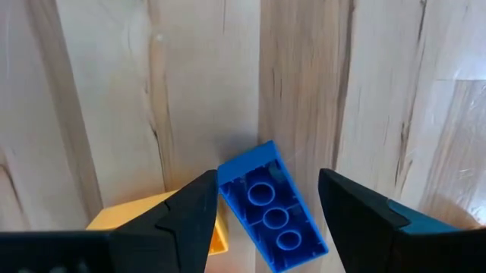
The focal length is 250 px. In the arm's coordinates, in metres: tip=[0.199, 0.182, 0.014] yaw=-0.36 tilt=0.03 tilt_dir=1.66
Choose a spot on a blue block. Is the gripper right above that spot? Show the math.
Blue block: pixel (274, 206)
Going straight down, the gripper lands at: (269, 168)
Offset right in the image ≈ 0.003 m
Offset up in the image ≈ -0.018 m
Image right, in the arm's axes = (cos(yaw), sin(yaw)) = (cos(-0.36), sin(-0.36)) = (0.936, -0.352)
Image up, in the arm's axes = (-sin(yaw), cos(yaw)) = (0.352, 0.936)
Move = offset right × image right + offset up × image up = 0.003 × (0.936, -0.352) + (-0.018) × (0.352, 0.936) = (-0.004, -0.018) m
Target = tip + move = (0.199, 0.182) + (-0.004, -0.018) = (0.195, 0.164) m
Length of the move = √((-0.004)² + (-0.018)²) = 0.018 m
Lined up (within 0.02 m)? 0.018 < 0.02, so yes
